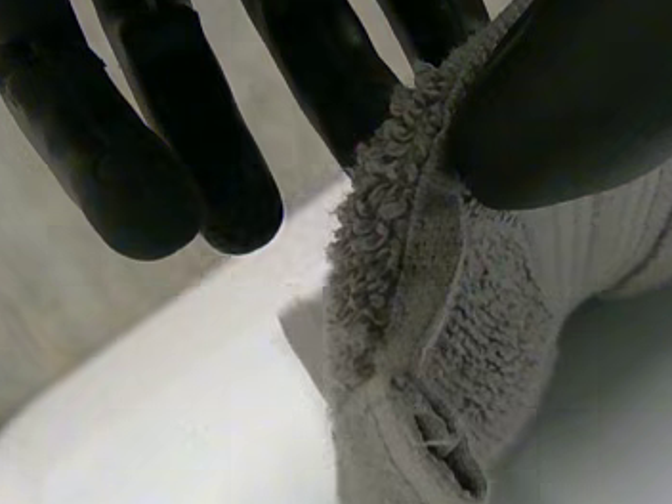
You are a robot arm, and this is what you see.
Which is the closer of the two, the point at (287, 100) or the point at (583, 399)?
The point at (583, 399).
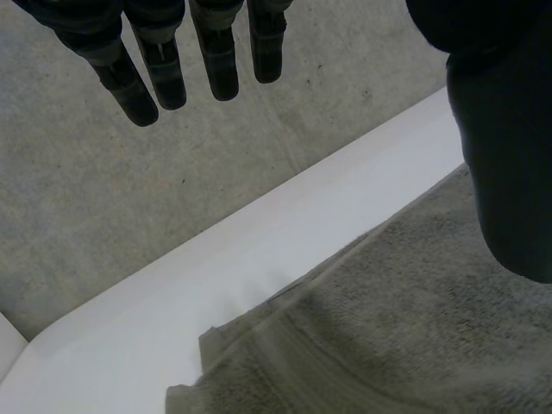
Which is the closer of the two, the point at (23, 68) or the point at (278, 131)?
The point at (23, 68).
